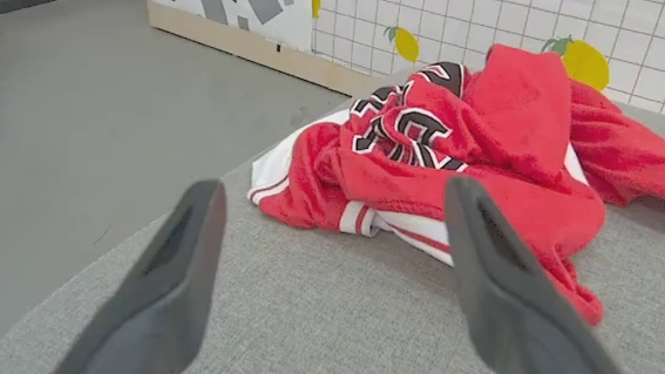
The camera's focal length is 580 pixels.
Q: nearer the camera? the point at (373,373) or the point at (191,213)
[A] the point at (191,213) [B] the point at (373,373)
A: A
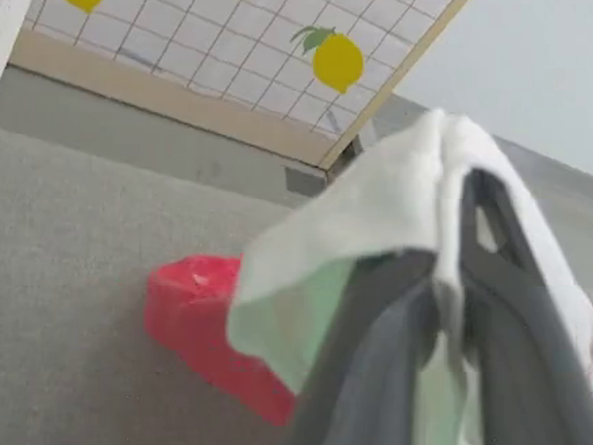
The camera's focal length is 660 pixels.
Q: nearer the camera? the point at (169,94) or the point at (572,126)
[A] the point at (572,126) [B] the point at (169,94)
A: B
